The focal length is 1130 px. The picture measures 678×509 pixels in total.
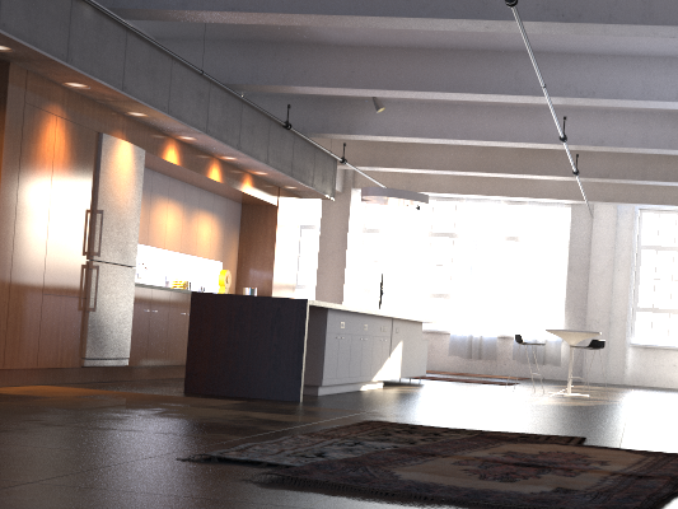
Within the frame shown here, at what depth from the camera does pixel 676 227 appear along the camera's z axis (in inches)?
917

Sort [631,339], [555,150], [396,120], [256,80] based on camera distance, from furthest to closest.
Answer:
[631,339] → [555,150] → [396,120] → [256,80]

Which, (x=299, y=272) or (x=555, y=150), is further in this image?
(x=299, y=272)

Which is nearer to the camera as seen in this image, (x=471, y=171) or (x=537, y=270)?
(x=471, y=171)

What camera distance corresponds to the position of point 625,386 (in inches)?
874

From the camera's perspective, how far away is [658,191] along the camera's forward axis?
20521 mm

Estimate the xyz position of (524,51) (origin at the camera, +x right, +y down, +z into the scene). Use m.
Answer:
(2.08, -2.28, 12.65)

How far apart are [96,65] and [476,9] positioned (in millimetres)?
3337

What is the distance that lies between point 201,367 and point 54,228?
5.97ft

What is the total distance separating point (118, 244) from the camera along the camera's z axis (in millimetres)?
11767

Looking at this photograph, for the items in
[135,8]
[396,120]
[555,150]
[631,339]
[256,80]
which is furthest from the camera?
[631,339]

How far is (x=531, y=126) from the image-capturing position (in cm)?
1549

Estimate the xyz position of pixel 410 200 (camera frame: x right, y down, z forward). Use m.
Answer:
(1.04, -0.78, 16.40)

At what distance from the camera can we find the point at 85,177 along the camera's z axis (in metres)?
11.2

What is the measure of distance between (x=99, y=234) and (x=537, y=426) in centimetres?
476

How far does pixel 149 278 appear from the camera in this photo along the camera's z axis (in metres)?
14.5

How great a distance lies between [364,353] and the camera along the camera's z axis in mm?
13321

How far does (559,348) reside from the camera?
23.2m

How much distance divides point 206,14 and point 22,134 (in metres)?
1.96

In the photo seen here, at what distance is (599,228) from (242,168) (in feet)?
34.9

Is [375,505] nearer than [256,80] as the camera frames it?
Yes

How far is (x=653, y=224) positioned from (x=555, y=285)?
2470mm

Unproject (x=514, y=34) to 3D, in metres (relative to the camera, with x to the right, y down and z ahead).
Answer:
(1.87, -2.34, 12.04)
